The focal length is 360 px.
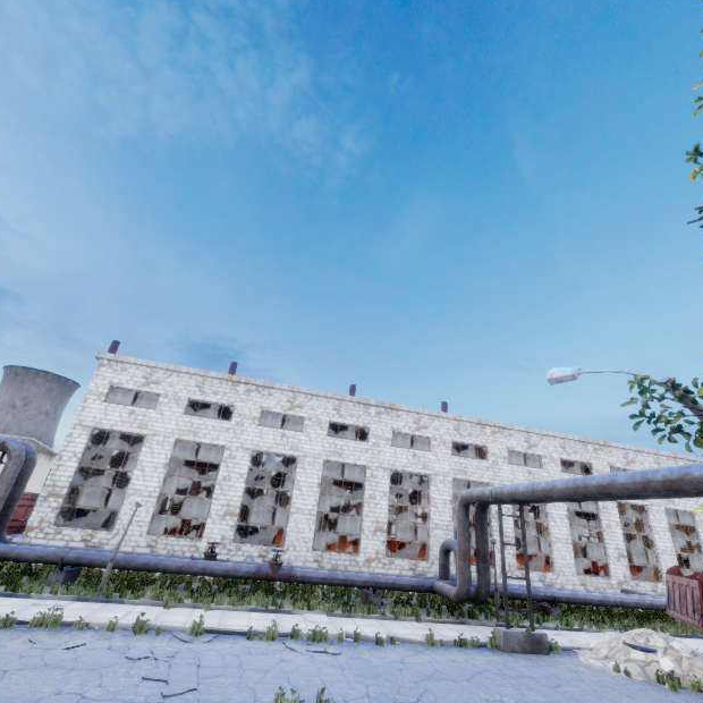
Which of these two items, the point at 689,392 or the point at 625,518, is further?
the point at 625,518

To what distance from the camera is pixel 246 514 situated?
38066 mm

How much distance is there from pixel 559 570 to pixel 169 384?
28.2 m

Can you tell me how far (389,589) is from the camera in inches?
683

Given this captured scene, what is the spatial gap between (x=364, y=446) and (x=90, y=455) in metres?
17.4

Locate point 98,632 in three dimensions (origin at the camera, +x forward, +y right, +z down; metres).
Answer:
(10.21, -7.08, 7.89)

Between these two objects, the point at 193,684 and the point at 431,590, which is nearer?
the point at 193,684

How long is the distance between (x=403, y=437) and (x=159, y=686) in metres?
26.3

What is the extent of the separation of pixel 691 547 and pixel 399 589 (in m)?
38.2

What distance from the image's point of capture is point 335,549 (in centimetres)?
2400

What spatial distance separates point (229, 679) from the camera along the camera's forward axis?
26.8ft

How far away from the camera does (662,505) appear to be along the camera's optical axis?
28.1 meters

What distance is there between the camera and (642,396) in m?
3.87

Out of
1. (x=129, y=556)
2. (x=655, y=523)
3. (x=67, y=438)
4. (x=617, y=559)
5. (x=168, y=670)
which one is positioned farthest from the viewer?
(x=655, y=523)

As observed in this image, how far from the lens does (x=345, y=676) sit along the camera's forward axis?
9.00m

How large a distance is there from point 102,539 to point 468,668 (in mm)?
18455

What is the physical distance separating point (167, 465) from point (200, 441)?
2.10 metres

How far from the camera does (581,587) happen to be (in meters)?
24.0

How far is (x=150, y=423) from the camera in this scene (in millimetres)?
21729

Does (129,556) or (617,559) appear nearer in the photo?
(129,556)

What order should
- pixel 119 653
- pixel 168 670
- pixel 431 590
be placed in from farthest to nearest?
pixel 431 590
pixel 119 653
pixel 168 670

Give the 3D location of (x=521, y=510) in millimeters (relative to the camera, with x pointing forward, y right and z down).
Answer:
(14601, 6848, 6507)

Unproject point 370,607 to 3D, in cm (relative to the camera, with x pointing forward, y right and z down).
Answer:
(1528, 79, 1084)
